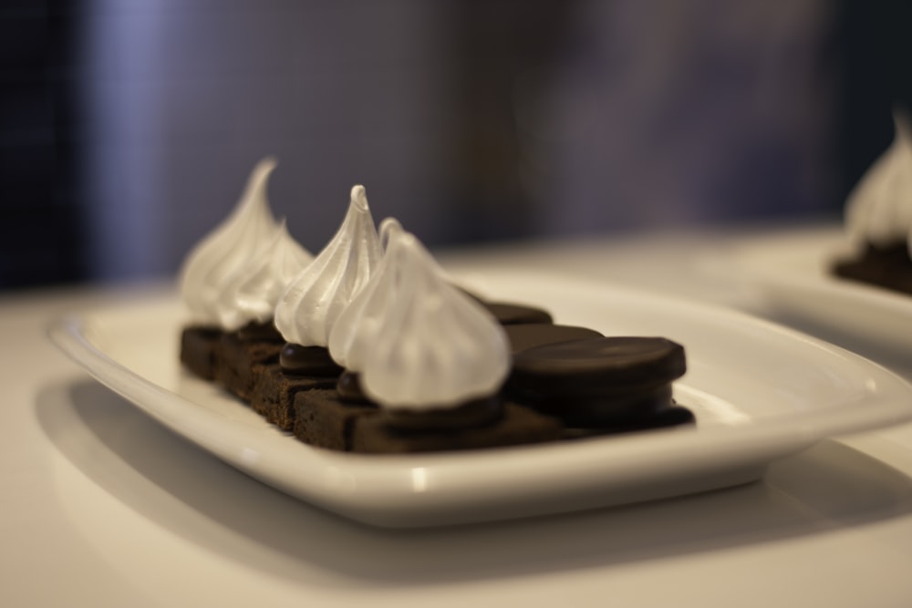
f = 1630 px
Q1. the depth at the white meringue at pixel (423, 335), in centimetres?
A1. 32.8 centimetres

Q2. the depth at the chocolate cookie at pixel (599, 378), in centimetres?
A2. 34.8 centimetres

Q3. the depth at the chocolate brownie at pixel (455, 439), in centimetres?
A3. 32.9 centimetres

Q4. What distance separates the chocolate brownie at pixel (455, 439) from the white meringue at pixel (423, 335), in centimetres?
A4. 2.2 centimetres

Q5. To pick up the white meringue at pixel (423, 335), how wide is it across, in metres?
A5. 0.031 metres

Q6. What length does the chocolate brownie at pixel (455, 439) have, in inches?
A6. 1.7 inches

